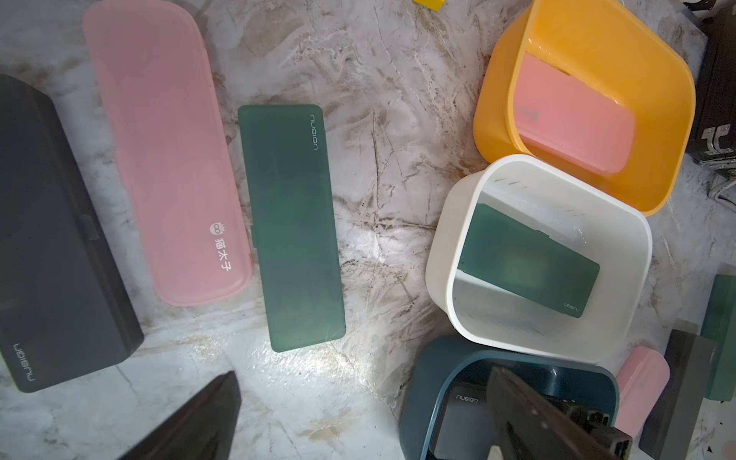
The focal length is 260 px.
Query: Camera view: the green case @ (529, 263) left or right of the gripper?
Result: Right.
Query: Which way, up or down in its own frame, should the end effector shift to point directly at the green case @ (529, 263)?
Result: Down.
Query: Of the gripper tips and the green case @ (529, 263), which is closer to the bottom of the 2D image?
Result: The gripper tips.
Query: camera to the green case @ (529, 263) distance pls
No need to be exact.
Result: 30 cm.
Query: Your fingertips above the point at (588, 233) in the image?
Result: No.
